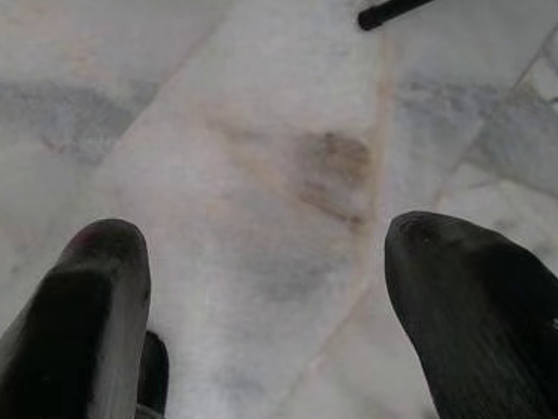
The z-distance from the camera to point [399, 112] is 28.5 inches.
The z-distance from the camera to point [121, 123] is 26.0 inches.
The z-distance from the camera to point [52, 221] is 25.1 inches.
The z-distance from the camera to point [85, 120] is 25.8 inches.
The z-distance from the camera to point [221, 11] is 27.3 inches.
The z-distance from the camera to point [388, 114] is 28.4 inches.
